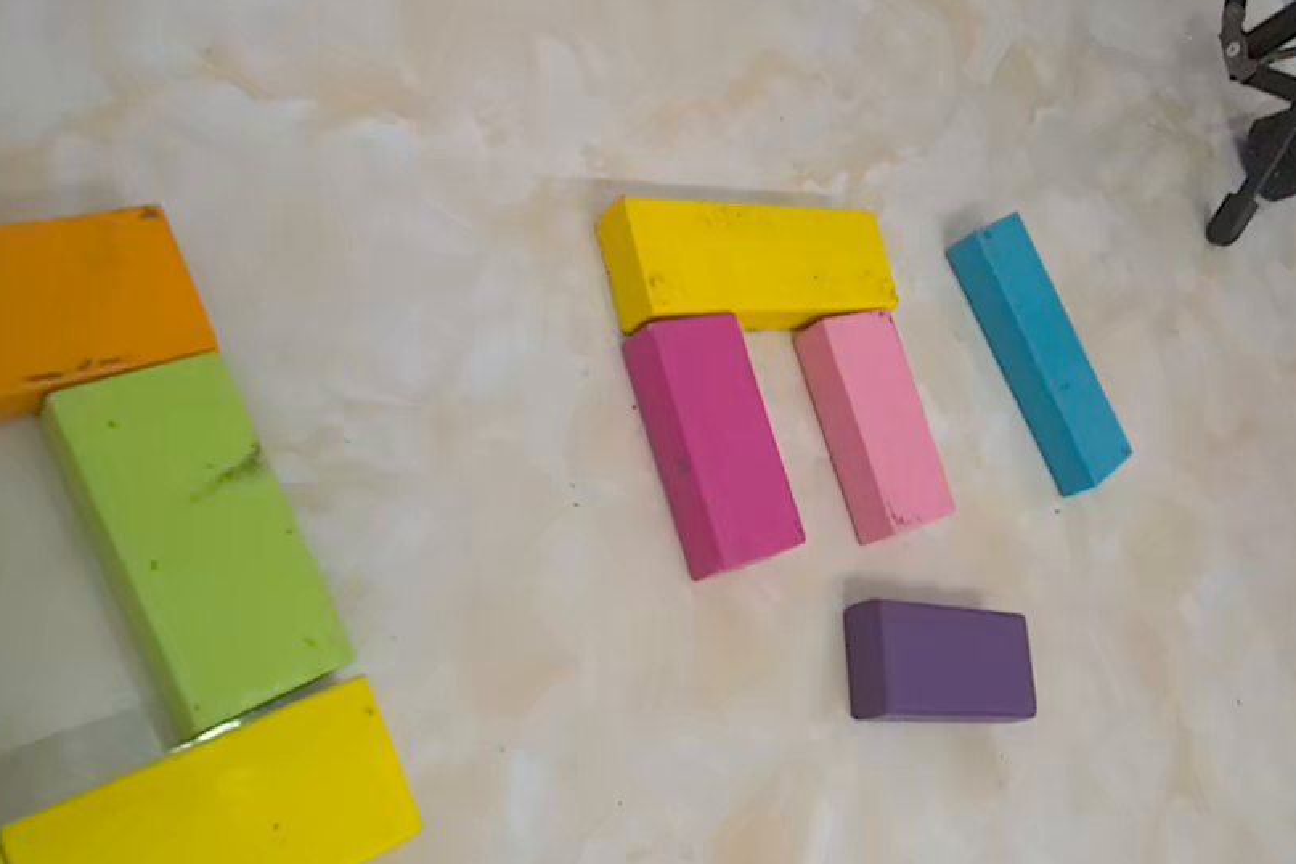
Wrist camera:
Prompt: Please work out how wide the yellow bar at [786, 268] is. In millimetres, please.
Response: 33

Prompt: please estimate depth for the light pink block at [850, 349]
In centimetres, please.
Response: 30.4

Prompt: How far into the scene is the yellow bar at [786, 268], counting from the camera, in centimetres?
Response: 29.5

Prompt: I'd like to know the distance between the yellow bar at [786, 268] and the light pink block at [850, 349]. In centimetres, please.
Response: 2.8

